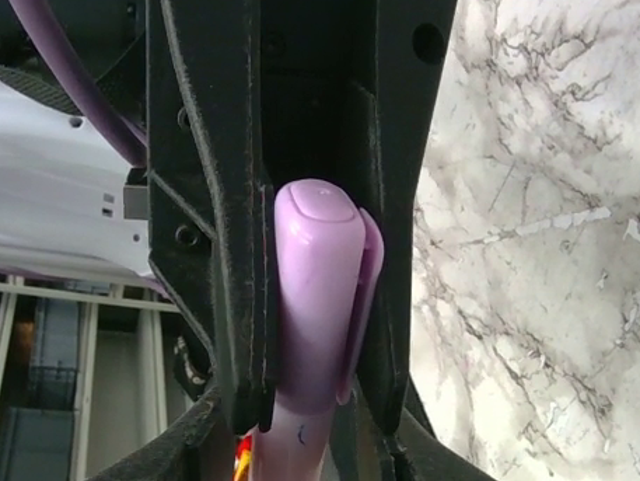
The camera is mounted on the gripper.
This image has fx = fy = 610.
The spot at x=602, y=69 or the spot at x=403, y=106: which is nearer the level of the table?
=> the spot at x=602, y=69
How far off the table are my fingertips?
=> 0.168 m
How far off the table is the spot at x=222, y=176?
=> 0.199 m
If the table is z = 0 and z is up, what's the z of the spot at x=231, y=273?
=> 0.197 m
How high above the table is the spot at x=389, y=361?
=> 0.169 m
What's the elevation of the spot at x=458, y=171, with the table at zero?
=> 0.000 m
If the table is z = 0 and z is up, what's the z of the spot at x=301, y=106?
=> 0.173 m
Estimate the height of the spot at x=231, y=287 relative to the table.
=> 0.197 m
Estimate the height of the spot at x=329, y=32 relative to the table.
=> 0.172 m
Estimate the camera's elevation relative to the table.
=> 0.223 m
